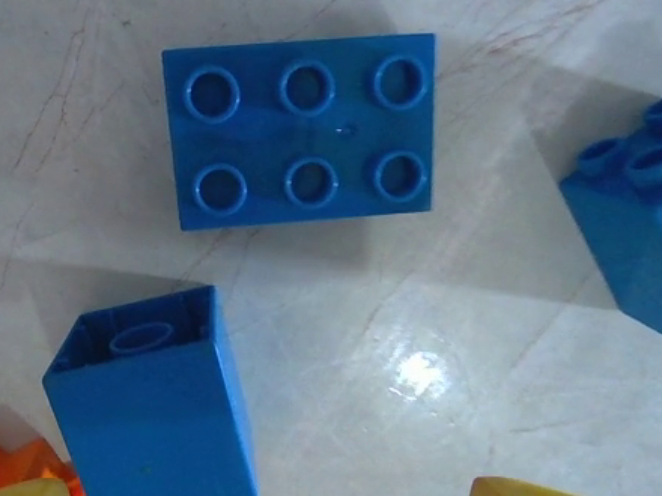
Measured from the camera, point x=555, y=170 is 5 inches away.
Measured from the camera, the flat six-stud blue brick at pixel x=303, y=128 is 4 inches away.
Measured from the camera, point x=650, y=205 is 4 inches away.
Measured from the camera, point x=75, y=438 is 4 inches away.
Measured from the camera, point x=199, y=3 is 5 inches away.
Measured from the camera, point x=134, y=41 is 5 inches away.
